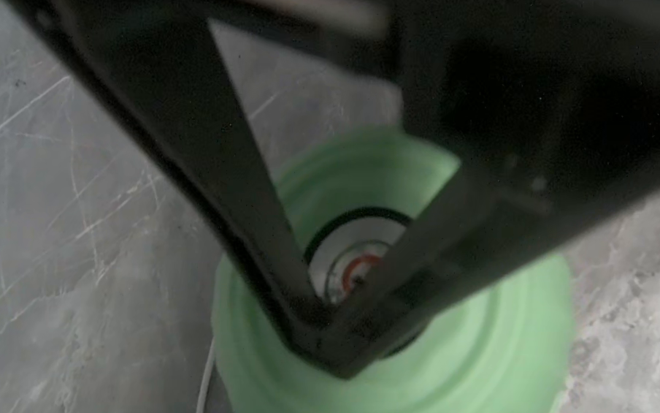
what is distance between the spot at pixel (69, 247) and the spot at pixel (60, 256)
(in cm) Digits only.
0.6
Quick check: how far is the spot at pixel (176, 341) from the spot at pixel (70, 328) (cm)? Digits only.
5.9
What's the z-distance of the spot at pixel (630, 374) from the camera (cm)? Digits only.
16.7
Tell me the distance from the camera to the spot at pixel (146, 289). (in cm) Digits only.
24.2
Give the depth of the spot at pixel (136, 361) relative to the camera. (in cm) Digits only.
22.9
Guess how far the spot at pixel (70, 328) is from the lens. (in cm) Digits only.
24.6
